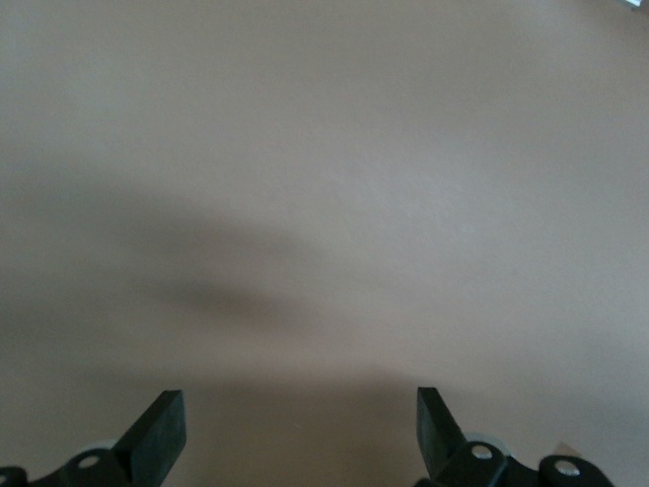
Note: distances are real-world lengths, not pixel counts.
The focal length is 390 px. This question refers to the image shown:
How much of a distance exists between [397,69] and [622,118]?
8.52 inches

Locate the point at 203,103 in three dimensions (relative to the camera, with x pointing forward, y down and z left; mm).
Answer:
(321, -118, 102)

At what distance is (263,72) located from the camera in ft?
1.060

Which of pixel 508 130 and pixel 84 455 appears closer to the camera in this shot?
pixel 84 455

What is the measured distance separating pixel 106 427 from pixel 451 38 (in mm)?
452

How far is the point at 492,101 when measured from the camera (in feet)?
1.135

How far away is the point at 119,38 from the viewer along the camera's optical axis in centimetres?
30.9

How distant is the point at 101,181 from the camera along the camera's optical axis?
31.9 cm

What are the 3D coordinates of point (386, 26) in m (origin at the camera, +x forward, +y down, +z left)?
(0.330, -0.187, -0.050)

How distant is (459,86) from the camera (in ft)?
1.120

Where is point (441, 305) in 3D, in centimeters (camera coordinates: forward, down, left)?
(36.1, 5.3, -10.5)

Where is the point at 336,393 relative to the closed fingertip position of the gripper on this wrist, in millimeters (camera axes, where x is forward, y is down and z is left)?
(195, 71, -18)

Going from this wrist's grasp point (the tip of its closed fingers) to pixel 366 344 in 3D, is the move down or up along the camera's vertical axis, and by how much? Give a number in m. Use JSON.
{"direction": "down", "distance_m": 0.025}

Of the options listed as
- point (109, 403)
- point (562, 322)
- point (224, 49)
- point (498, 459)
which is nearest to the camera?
point (498, 459)

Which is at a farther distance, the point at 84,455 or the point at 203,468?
the point at 203,468

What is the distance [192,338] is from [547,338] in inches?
13.00

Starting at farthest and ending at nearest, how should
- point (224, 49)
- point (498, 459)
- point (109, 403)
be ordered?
point (109, 403), point (224, 49), point (498, 459)

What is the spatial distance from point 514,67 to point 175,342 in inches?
15.07

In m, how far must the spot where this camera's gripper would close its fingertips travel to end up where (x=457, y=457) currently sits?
0.076

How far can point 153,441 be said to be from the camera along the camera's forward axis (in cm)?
12.4

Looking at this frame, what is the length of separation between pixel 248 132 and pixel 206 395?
0.232 metres

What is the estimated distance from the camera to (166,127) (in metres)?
0.320

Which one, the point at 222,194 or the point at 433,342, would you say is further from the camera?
the point at 433,342

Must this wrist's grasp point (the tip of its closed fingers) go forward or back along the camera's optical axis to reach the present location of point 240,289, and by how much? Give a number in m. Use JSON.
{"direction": "forward", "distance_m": 0.176}

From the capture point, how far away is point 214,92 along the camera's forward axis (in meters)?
0.321

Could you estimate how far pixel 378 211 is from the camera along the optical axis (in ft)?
1.134

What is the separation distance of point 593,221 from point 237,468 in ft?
1.322
